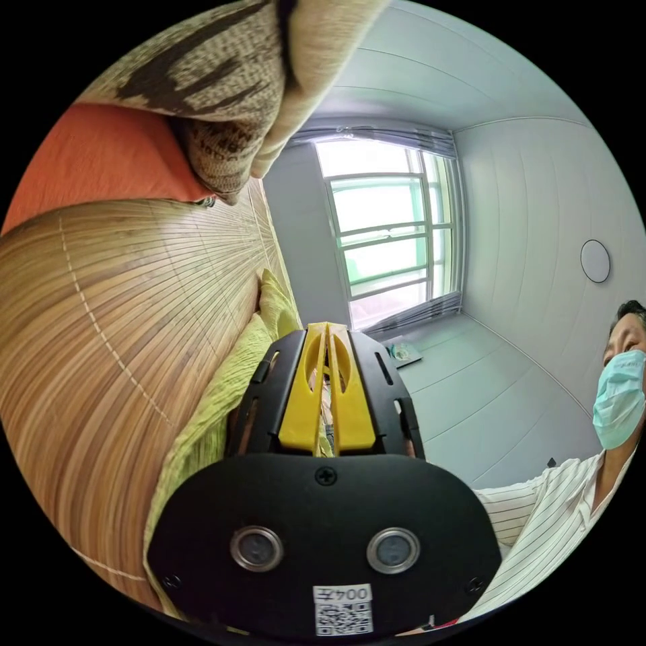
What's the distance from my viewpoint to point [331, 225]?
217.4 cm

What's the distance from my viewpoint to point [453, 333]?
270.7 cm

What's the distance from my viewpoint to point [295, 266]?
227.8 cm

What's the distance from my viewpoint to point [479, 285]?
256.3 cm

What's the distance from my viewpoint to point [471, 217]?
222.2 cm

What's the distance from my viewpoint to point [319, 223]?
212.4 cm

